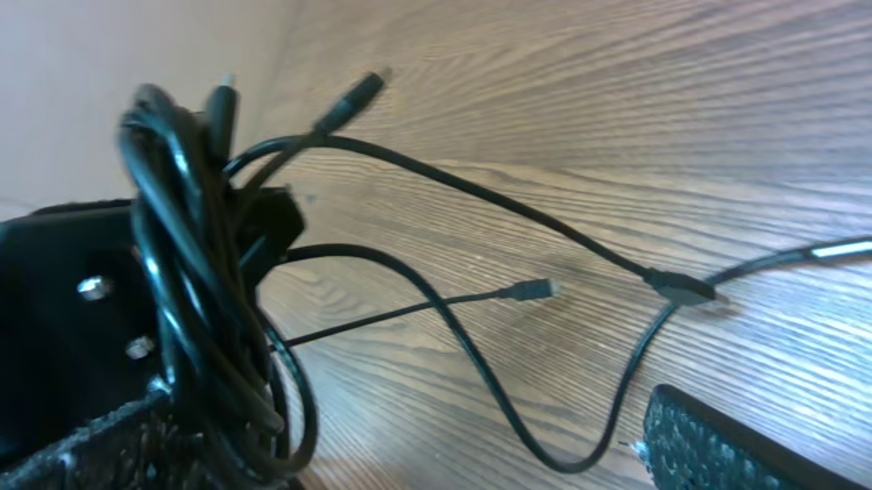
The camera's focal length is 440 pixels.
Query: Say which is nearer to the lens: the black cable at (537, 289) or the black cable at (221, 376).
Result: Should be the black cable at (221, 376).
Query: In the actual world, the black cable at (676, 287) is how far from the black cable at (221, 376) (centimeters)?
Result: roughly 23.6 cm
